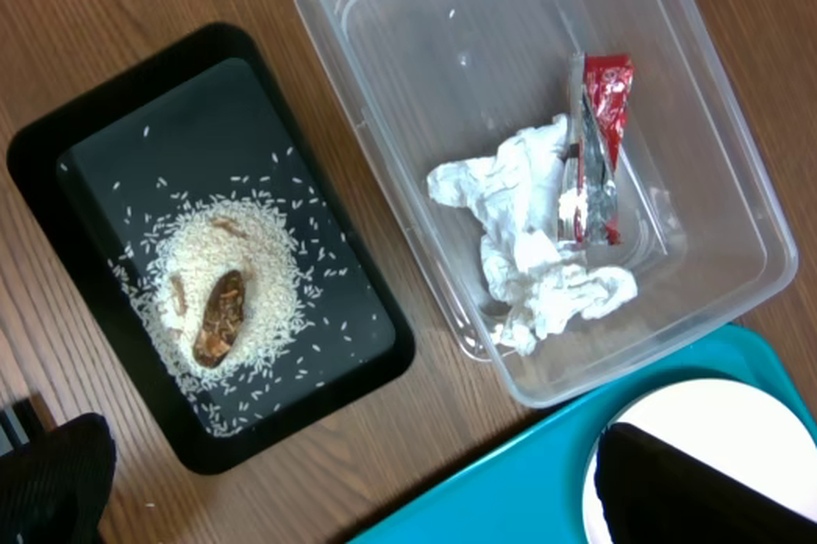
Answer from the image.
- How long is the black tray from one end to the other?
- 11.1 in
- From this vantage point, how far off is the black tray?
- 14.5 in
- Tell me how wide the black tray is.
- 7.5 in
